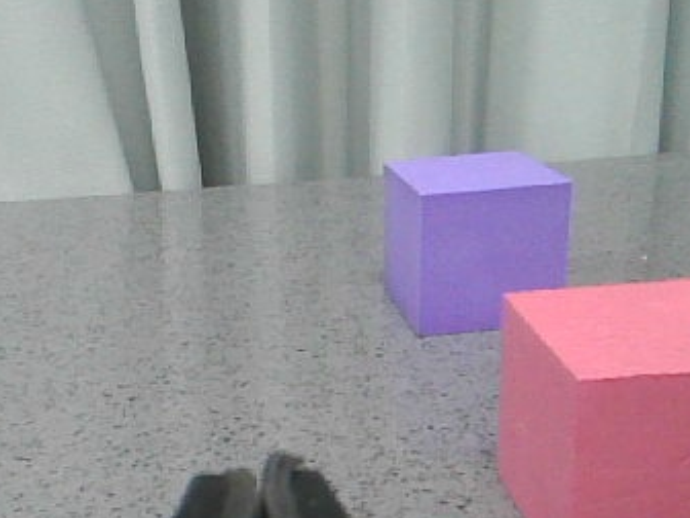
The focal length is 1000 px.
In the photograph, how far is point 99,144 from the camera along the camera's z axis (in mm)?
639

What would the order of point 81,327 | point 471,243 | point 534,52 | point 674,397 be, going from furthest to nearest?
point 534,52 > point 81,327 > point 471,243 > point 674,397

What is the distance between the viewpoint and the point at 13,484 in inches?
12.08

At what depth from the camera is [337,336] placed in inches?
16.39

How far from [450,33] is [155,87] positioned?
196 millimetres

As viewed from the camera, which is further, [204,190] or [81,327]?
[204,190]

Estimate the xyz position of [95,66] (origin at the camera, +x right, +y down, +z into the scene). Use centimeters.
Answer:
(-15.7, -12.1, 62.9)

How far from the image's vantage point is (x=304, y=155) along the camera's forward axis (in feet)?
2.26

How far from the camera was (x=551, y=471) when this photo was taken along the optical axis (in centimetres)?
26.2

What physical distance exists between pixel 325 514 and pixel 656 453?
0.16 m

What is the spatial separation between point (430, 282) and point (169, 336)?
0.365 feet

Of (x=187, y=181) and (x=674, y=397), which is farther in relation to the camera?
(x=187, y=181)

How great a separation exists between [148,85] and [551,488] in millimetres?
451

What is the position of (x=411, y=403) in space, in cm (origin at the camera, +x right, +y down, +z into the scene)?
(2.3, 5.1, 35.5)

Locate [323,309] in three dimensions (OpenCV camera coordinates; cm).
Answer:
(-1.0, 2.2, 44.4)

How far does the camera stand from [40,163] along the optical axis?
0.64 m

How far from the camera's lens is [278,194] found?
0.64 metres

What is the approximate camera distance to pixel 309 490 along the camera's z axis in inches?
4.35

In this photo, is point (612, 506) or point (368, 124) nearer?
point (612, 506)

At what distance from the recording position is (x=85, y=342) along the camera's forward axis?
0.41 m

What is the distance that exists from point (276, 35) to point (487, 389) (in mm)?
347

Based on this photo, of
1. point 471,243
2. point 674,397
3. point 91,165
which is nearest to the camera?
point 674,397

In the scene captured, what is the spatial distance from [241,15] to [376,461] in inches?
15.74
